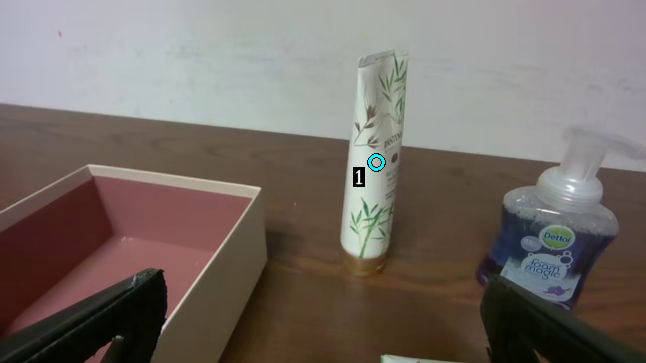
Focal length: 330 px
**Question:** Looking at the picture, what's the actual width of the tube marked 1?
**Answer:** 4.7 cm.

